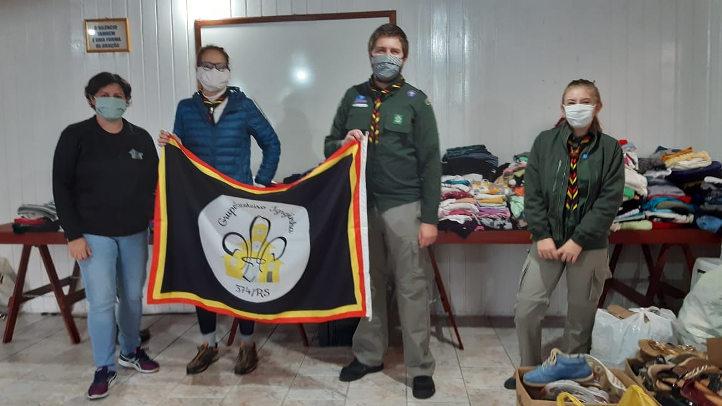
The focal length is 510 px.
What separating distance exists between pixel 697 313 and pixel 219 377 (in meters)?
2.32

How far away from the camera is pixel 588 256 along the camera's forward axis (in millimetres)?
2270

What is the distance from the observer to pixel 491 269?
3.53 metres

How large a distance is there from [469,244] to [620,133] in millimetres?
1240

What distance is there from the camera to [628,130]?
11.0 feet

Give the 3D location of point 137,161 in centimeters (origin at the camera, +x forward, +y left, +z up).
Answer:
(247, 109, 20)

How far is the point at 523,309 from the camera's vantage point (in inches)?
92.5

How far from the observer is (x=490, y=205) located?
2990mm

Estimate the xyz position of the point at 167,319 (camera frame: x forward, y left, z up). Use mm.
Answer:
(3604, 1380, -831)

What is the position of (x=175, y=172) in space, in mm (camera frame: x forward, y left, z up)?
(2441, 896, 146)

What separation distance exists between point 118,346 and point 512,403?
2.30 meters

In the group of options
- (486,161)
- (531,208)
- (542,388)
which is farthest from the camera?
(486,161)

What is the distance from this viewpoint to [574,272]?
2295 mm

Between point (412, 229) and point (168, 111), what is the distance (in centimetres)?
222

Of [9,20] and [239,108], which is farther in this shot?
[9,20]

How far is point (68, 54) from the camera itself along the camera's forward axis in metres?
3.64

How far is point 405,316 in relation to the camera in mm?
2383

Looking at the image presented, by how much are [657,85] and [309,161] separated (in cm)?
236

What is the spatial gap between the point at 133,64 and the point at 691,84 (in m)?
3.78

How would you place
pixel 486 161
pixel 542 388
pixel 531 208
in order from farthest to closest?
pixel 486 161 > pixel 531 208 > pixel 542 388

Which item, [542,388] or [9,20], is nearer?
[542,388]

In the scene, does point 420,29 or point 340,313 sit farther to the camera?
point 420,29

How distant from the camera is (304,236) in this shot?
234 cm
